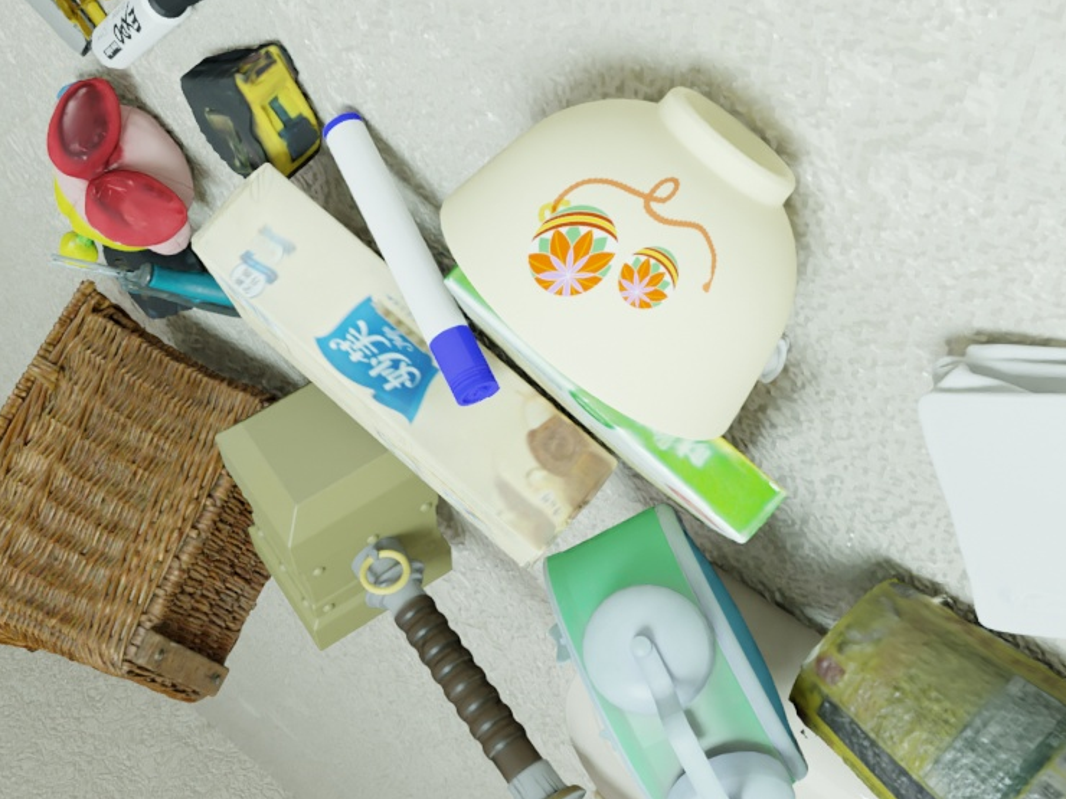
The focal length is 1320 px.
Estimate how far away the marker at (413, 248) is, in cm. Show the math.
Opposite edges: (337, 113), (481, 401)
Real size across the line of sight: about 13.6 cm
Size in the image = sqrt((481 - 337)^2 + (401 - 113)^2) = 322 px
Distance = focal length * real size / size in the image = 1320 * 13.6 / 322 = 55.8 cm
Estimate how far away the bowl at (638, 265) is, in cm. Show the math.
Opposite edges: (463, 182), (735, 420)
Real size across the line of sight: about 11.4 cm
Size in the image = sqrt((735 - 463)^2 + (420 - 182)^2) = 361 px
Distance = focal length * real size / size in the image = 1320 * 11.4 / 361 = 41.7 cm
